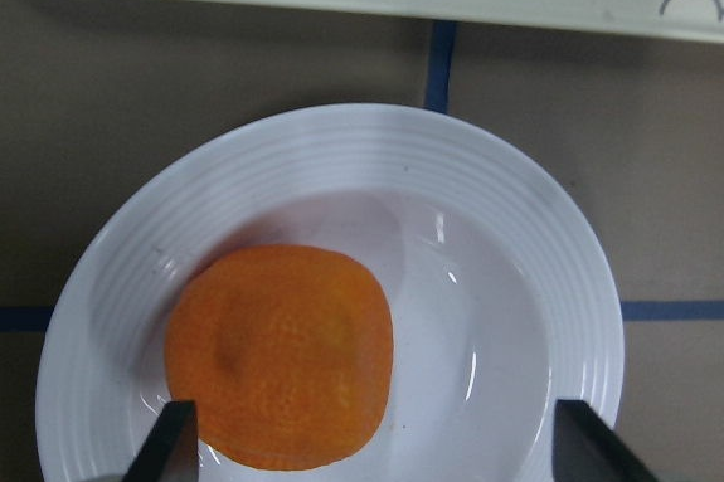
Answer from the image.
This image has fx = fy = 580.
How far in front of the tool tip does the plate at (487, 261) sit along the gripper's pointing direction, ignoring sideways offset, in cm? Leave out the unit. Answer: 9.0
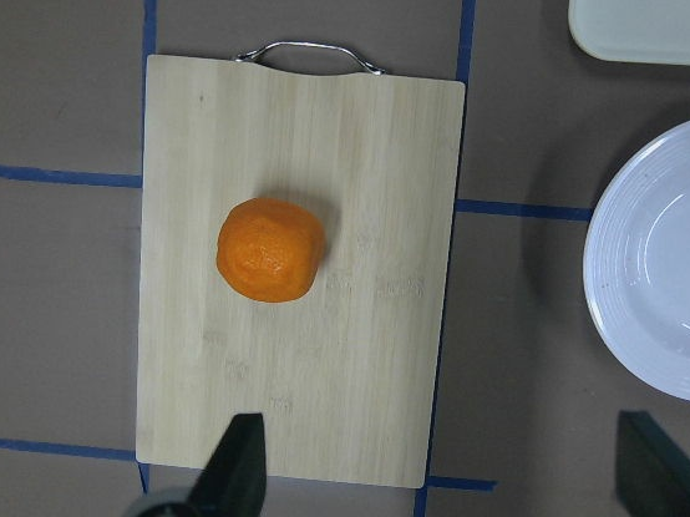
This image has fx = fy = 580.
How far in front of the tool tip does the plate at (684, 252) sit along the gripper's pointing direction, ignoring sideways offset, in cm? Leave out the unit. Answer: 29.3
